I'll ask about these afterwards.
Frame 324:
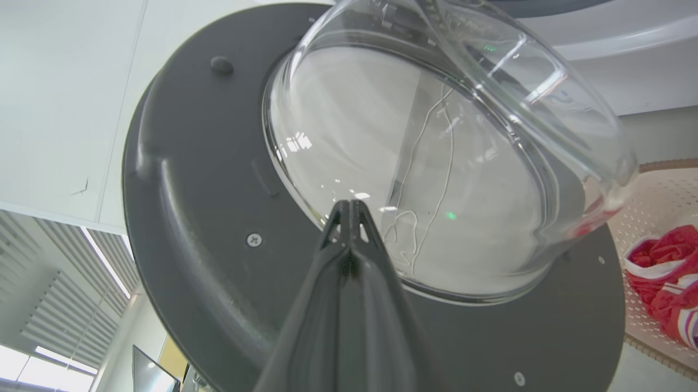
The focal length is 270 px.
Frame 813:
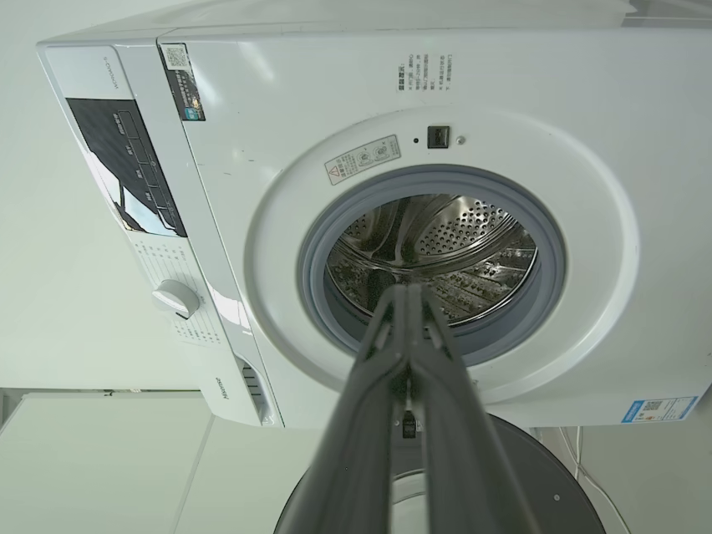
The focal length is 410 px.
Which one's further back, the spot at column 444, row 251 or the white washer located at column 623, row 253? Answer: the spot at column 444, row 251
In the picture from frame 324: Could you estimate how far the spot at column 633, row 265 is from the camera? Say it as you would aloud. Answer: thirty-eight centimetres
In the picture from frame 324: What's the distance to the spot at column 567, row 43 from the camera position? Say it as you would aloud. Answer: thirty-six centimetres
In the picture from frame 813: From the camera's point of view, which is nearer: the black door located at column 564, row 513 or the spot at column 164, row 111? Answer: the spot at column 164, row 111
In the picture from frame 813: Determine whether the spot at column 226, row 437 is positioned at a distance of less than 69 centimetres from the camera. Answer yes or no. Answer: no
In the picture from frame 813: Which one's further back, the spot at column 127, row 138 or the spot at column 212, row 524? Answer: the spot at column 212, row 524
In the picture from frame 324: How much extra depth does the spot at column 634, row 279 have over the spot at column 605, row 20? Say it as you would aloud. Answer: seven centimetres
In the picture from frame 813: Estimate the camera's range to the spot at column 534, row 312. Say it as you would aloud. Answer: fifty-five centimetres
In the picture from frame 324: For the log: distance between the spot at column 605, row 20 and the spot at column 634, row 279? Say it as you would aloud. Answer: thirty-six centimetres
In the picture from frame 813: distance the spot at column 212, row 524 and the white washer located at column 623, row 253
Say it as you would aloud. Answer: one hundred twenty-one centimetres
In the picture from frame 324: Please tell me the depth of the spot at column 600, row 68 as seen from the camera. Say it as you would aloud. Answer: thirty-seven centimetres
